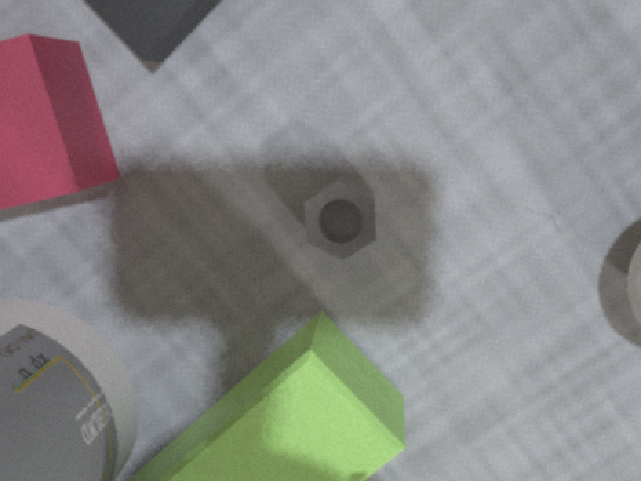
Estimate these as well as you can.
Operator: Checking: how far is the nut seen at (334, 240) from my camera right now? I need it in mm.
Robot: 161 mm.
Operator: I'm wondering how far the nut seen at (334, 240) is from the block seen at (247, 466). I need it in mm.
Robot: I'd say 54 mm.
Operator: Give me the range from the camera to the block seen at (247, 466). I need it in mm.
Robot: 150 mm, roughly.
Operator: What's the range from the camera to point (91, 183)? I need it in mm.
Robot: It's 153 mm away.
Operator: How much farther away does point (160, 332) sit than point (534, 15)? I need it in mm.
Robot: 24 mm behind.
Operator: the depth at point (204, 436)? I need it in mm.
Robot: That's 155 mm.
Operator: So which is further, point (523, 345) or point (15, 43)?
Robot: point (523, 345)
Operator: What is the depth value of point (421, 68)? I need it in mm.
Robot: I'd estimate 158 mm.
